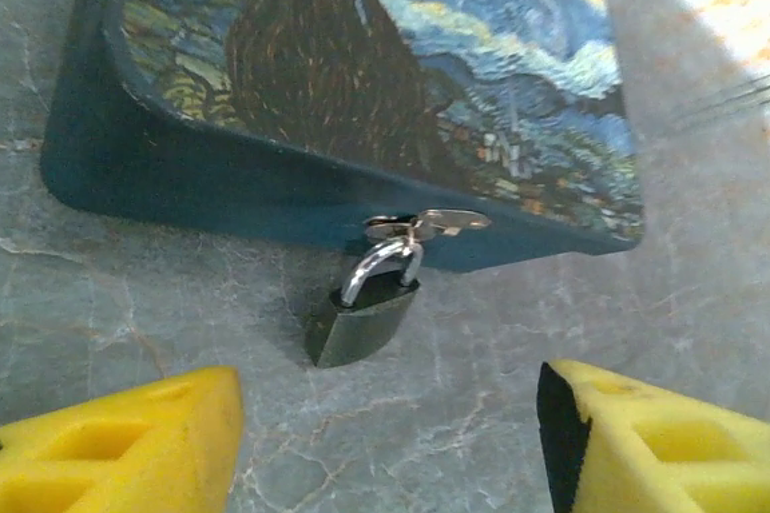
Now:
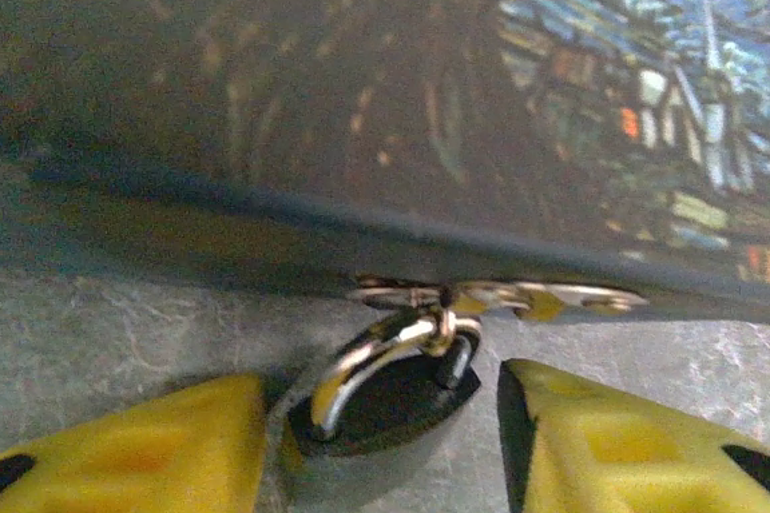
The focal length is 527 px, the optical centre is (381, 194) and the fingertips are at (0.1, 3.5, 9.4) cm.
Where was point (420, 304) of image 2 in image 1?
[398, 231]
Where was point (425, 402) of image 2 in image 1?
[393, 291]
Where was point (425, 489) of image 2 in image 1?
[386, 363]
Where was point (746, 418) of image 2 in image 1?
[573, 337]
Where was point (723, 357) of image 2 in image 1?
[561, 299]
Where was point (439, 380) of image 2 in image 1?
[400, 282]
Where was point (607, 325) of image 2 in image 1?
[488, 271]
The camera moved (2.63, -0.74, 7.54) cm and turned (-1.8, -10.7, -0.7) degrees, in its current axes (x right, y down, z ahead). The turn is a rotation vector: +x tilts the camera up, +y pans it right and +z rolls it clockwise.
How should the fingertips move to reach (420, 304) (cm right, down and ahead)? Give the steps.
Match in image 1: (398, 231)
Lens distortion: small
With the camera's turn undone = (398, 231) rotated by (1.8, 10.7, 0.7) degrees = (498, 216)
Shift in y = 216 - 304 = -88 px
Pixels from centre = 216 - 194 = 22 px
Depth = (focal length × move down - pixels from centre × move ahead) / shift = (527 × (-0.74) - 22 × 7.54) / (-88) = (-389.98 - 165.88) / (-88) = -555.86 / (-88) = 6.3 cm
Right of the camera = (x - centre x) × depth / focal length = (420 - 381) × 6.3 / 527 = 0.5 cm
Down from the camera = (y - centre y) × depth / focal length = (304 - 194) × 6.3 / 527 = 1.3 cm
Offset = (right, down, depth) - fingertips = (0.5, 1.3, 6.3) - (0.1, 3.5, 9.4) = (0.4, -2.2, -3.1) cm
Between the fingers? no
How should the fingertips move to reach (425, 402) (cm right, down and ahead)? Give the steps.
Match in image 1: (393, 291)
Lens distortion: small
With the camera's turn undone = (393, 291) rotated by (1.8, 10.7, 0.7) degrees = (492, 277)
Shift in y = 277 - 402 = -125 px
Pixels from centre = 277 - 194 = 83 px
Depth = (focal length × move down - pixels from centre × move ahead) / shift = (527 × (-0.74) - 83 × 7.54) / (-125) = (-389.98 - 625.82) / (-125) = -1015.8 / (-125) = 8.1 cm
Right of the camera = (x - centre x) × depth / focal length = (425 - 381) × 8.1 / 527 = 0.7 cm
Down from the camera = (y - centre y) × depth / focal length = (402 - 194) × 8.1 / 527 = 3.2 cm
Offset = (right, down, depth) - fingertips = (0.7, 3.2, 8.1) - (0.1, 3.5, 9.4) = (0.6, -0.3, -1.3) cm
Between the fingers? yes
